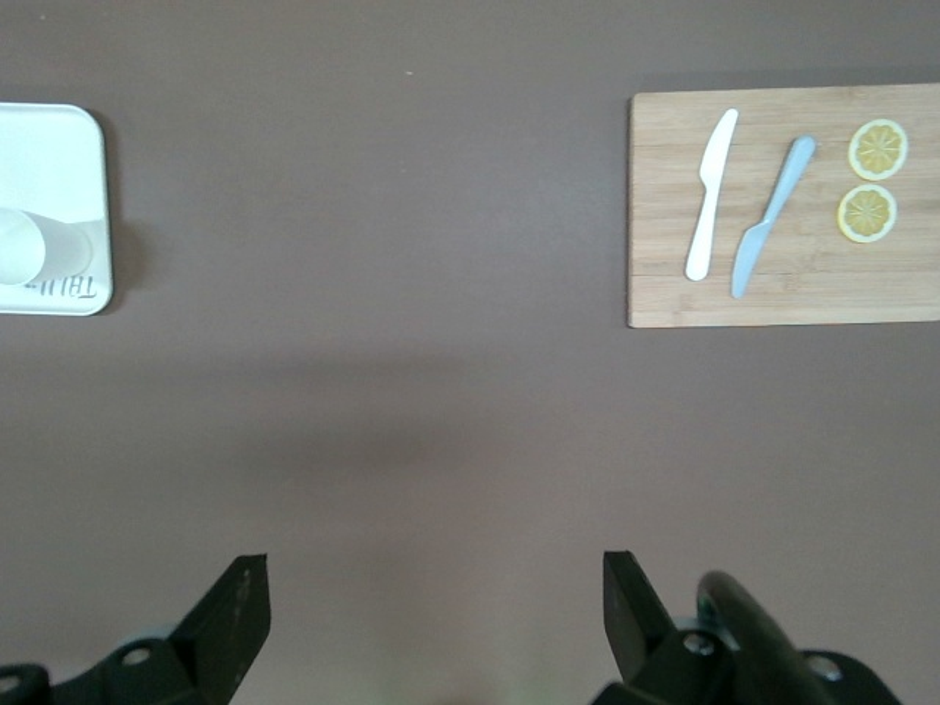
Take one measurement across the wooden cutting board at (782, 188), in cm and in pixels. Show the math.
Real span ≈ 23.7 cm
Edge pixels: (780, 89), (787, 323)
Apparent span = √((787 - 780)² + (323 - 89)²) = 234 px
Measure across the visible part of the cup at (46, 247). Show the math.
Real span ≈ 6.1 cm
Edge pixels: (46, 218), (46, 279)
Apparent span = 279 - 218 = 61 px
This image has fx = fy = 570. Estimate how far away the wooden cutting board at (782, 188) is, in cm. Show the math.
Depth = focal length · real span / apparent span = 570 · 23.7 / 234 = 57.7 cm
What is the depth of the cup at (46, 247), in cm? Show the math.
Depth = focal length · real span / apparent span = 570 · 6.1 / 61 = 57.0 cm
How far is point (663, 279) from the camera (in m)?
0.596
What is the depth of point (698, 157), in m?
0.578
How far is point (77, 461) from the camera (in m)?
0.656
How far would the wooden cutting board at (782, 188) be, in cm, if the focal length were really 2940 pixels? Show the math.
Depth = focal length · real span / apparent span = 2940 · 23.7 / 234 = 297.8 cm
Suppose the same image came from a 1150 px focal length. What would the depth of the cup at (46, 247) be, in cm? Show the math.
Depth = focal length · real span / apparent span = 1150 · 6.1 / 61 = 115.0 cm
